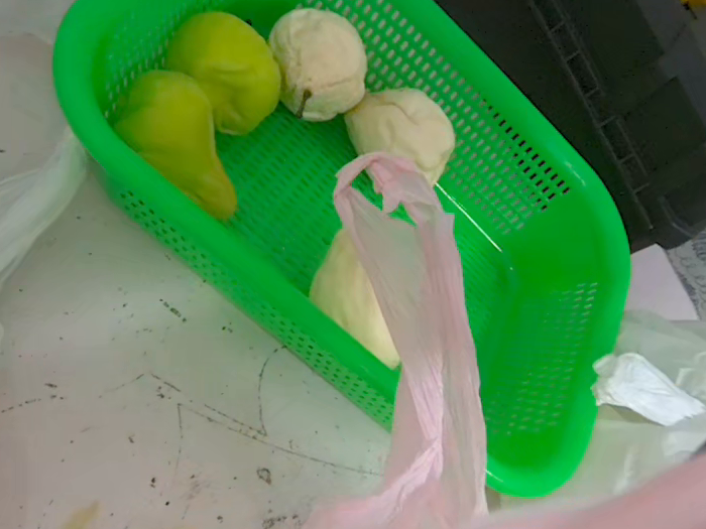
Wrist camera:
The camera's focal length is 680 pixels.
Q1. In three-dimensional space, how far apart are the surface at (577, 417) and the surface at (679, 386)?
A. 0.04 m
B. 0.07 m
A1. B

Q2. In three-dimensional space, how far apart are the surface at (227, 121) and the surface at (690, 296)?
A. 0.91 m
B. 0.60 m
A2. B

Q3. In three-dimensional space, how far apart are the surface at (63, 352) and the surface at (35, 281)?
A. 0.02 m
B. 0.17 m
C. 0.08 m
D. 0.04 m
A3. D

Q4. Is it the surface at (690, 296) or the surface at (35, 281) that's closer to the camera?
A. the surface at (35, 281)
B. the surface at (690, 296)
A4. A

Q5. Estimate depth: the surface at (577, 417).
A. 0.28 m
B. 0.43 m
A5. B

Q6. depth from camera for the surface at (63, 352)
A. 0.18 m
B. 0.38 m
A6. B

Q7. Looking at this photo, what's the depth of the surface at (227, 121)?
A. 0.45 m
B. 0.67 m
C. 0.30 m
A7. A

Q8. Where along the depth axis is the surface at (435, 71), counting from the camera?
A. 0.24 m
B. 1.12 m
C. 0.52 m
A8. C

